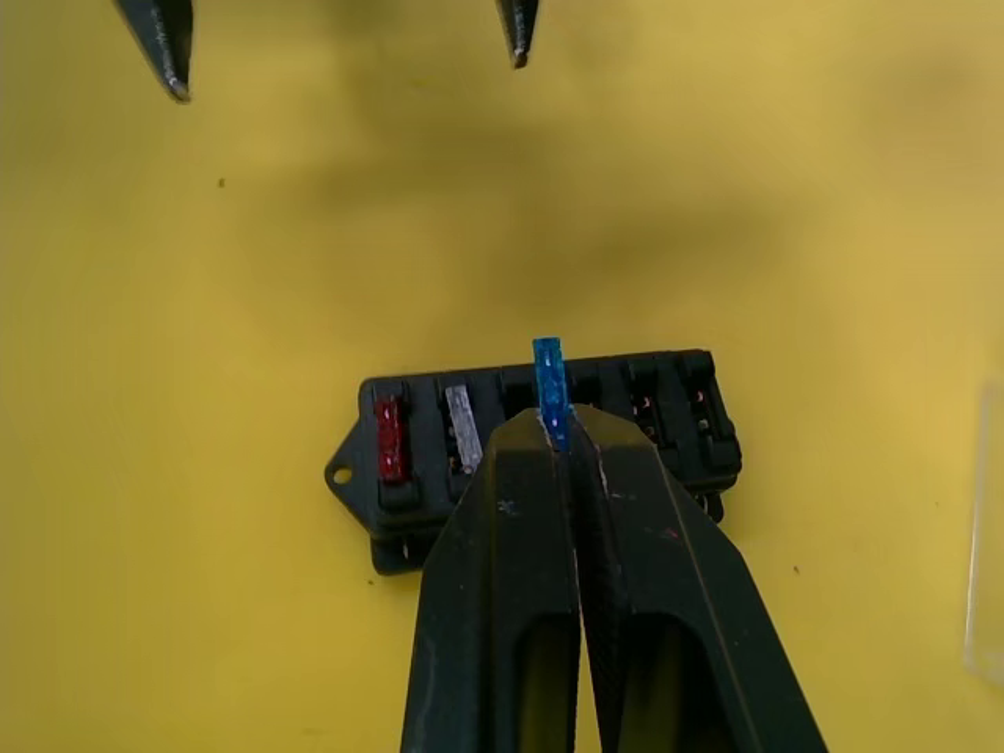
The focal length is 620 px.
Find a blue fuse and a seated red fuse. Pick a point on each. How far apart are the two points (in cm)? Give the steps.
Blue fuse: at (549, 364), depth ~ 11.0 cm
Seated red fuse: at (392, 455), depth ~ 14.0 cm
Gap across the image ~ 3.9 cm
Depth gap = 14.0 - 11.0 = 3.0 cm
Straight-line distance = sqrt(gap across the image**2 + depth gap**2) = sqrt(3.9**2 + 3.0**2) = 4.9 cm
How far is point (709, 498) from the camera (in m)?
0.158
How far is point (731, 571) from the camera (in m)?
0.064
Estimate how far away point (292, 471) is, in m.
0.152
